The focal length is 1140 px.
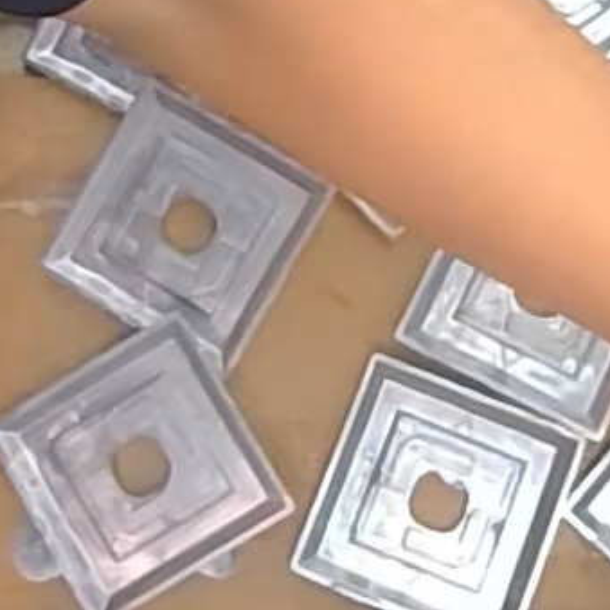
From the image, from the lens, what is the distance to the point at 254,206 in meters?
0.464

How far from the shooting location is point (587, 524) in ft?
1.474

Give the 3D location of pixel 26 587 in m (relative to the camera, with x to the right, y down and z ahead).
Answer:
(-0.108, 0.109, 0.457)

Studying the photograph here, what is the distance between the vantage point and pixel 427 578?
45.0 centimetres

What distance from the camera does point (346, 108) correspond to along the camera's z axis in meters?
0.271

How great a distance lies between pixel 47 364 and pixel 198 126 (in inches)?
4.51

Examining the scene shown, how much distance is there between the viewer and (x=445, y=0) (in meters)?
0.257

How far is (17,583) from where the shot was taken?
45.7 centimetres

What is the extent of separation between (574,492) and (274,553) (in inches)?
4.72

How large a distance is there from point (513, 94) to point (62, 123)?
0.268m

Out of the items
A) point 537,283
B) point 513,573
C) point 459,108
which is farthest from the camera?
point 513,573

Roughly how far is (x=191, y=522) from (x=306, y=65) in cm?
23.9

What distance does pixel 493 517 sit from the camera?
45.1 cm

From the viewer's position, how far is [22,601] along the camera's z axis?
0.457m

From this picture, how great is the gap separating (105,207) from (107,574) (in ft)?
0.476

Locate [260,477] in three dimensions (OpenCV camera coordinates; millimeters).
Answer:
(-17, 67, 450)

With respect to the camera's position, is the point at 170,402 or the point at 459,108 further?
the point at 170,402

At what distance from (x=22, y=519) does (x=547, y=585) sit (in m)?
0.207

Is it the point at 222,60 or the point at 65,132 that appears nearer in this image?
the point at 222,60

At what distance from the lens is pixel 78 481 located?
0.456m

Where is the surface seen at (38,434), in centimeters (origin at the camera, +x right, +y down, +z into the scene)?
(-10.5, 5.1, 45.9)

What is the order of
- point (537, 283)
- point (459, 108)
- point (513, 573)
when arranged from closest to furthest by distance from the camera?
point (459, 108) → point (537, 283) → point (513, 573)

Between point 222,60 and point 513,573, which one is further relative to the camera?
point 513,573
